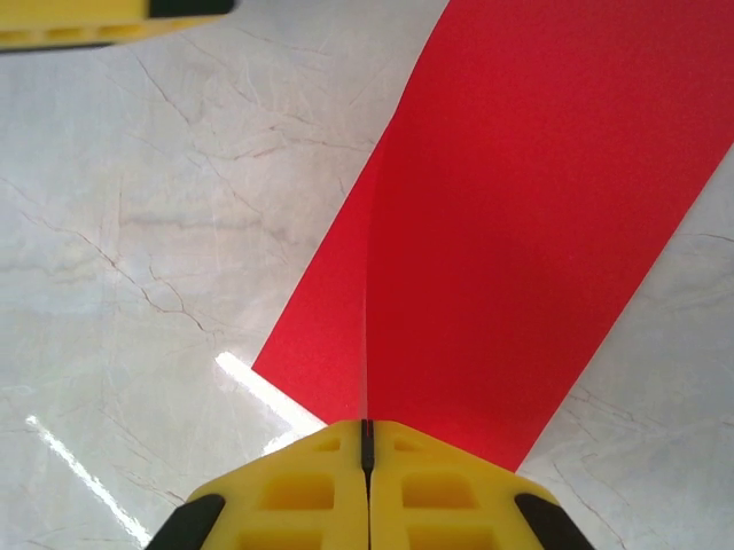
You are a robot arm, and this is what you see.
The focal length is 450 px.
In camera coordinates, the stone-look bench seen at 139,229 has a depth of 7.4 in.
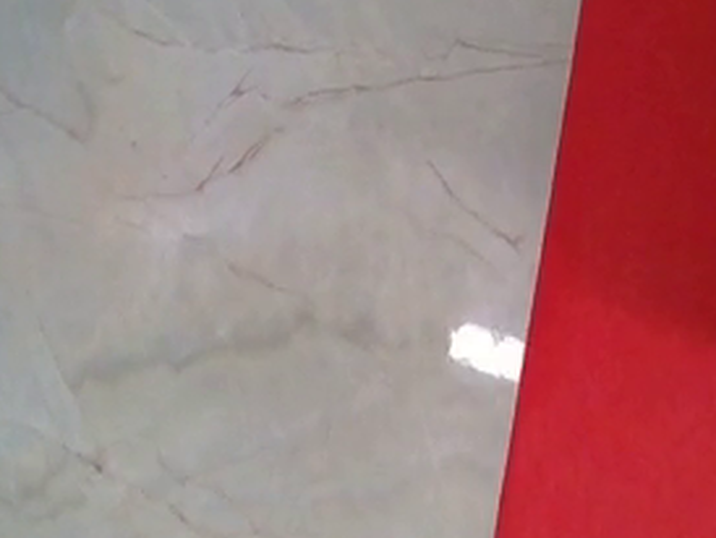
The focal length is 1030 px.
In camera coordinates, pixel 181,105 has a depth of 6.6 in.
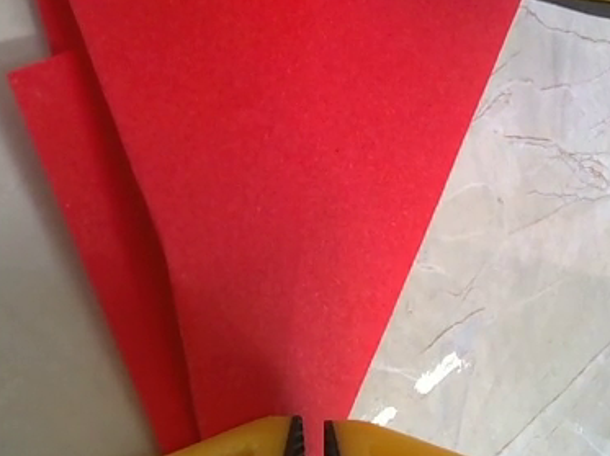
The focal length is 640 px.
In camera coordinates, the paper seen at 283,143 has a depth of 3.4 in.
